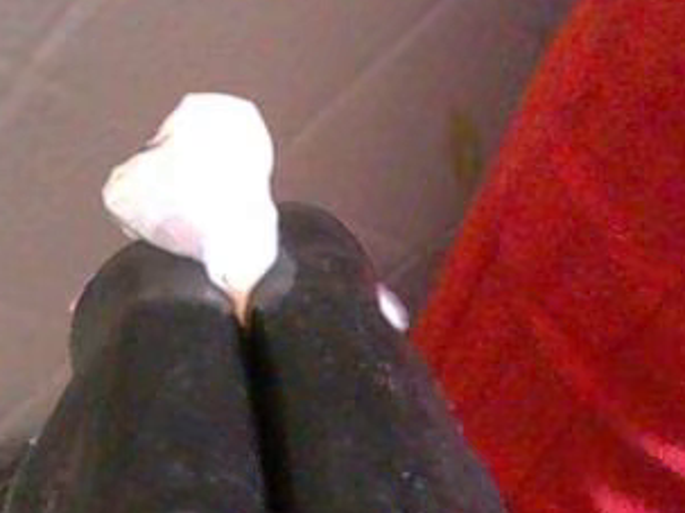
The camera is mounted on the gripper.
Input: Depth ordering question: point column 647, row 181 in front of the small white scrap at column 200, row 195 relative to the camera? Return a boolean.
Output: False
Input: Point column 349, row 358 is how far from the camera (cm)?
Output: Approx. 6.7 centimeters
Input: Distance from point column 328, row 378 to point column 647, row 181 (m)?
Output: Approx. 0.183 meters
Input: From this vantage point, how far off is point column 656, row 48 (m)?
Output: Approx. 0.213 meters
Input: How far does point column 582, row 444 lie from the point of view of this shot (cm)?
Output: Approx. 30.6 centimeters
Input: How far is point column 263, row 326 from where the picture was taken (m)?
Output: Approx. 0.071 meters
